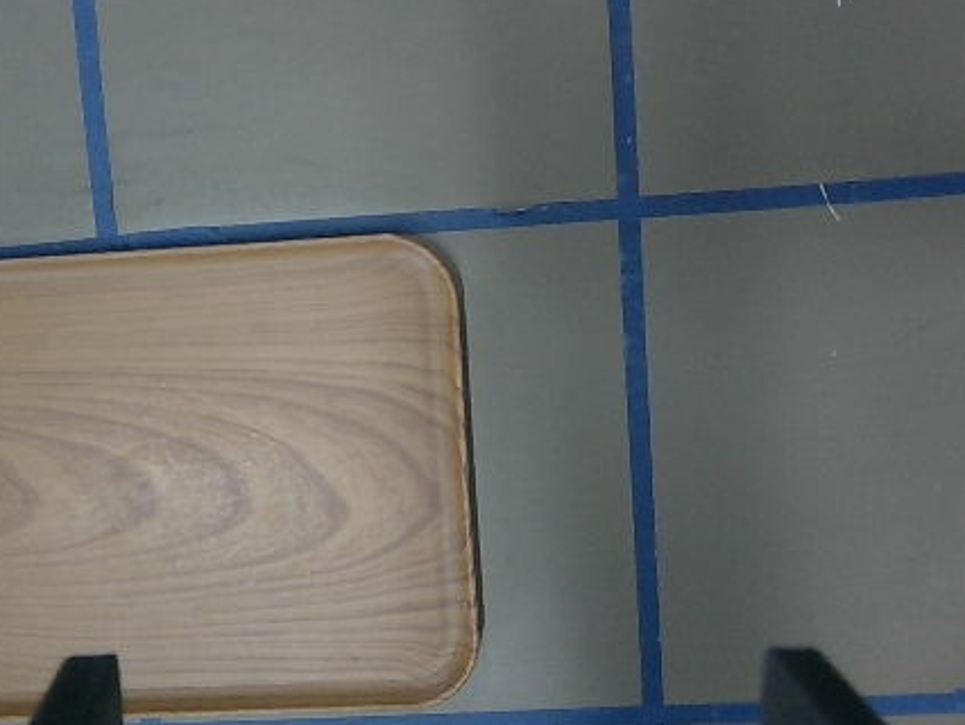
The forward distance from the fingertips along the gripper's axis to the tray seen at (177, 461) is three hundred forty millimetres.
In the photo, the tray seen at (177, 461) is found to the left of the gripper.
